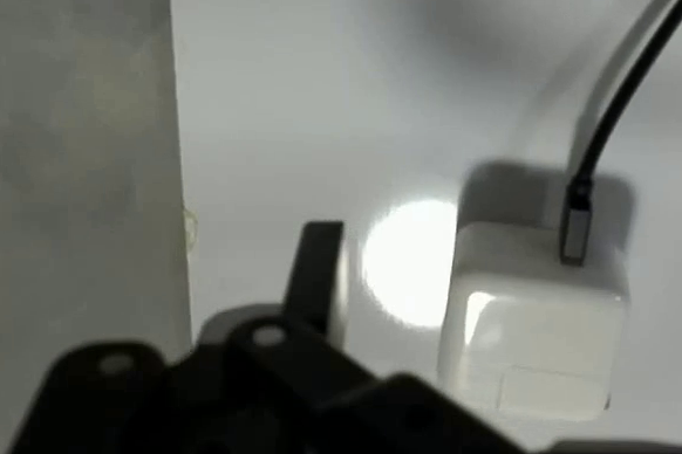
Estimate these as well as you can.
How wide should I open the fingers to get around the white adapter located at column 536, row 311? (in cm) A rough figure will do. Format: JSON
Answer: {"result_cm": 4}
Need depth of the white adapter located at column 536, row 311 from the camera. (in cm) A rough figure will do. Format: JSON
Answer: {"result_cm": 21}
